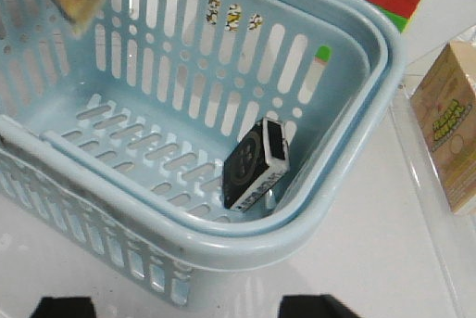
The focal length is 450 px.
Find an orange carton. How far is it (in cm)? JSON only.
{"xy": [444, 97], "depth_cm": 46.7}
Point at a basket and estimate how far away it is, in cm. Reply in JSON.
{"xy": [106, 130], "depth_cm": 47.1}
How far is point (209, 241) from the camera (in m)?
0.206
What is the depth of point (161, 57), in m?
0.427
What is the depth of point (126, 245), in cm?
31.7
